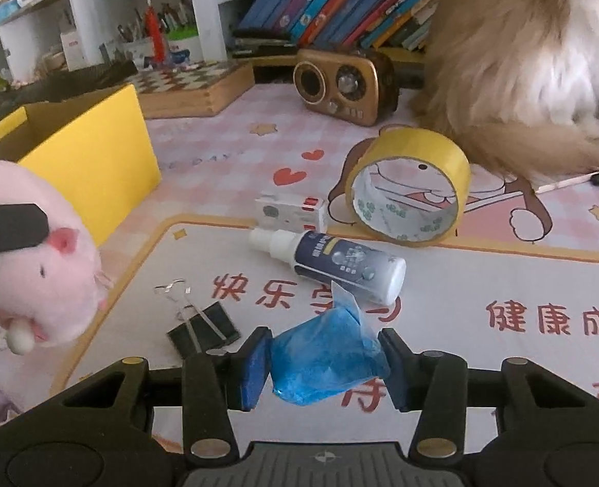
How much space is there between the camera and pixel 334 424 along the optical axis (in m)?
0.19

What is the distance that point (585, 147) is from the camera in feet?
1.13

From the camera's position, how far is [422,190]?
342 mm

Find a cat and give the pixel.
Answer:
[533, 42]

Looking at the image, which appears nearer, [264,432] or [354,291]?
[264,432]

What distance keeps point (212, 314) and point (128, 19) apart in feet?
3.18

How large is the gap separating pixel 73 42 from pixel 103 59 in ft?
0.38

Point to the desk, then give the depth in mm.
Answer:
(543, 274), 248 mm

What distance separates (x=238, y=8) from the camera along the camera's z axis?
2.045 ft

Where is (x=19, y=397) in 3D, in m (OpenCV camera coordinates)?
(-0.213, 0.114, 0.216)

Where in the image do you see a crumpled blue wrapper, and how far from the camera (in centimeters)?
[327, 357], 11.6 centimeters

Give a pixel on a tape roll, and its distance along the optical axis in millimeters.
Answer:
[409, 187], 349 millimeters

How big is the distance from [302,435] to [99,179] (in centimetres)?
28.1

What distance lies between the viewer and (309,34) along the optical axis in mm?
620

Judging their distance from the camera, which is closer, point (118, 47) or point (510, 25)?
point (510, 25)

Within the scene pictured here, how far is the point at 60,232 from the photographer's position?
0.14 m

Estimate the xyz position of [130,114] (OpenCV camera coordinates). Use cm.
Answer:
(-16.9, -12.7, 34.0)

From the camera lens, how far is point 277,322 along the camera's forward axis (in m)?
0.25

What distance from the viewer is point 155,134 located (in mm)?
515

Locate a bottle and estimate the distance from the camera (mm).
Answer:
(337, 261), 245 mm

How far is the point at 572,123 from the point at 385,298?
347mm

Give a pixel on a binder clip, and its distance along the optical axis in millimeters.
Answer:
[204,331], 232 millimeters

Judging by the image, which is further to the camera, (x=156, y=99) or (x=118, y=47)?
(x=118, y=47)
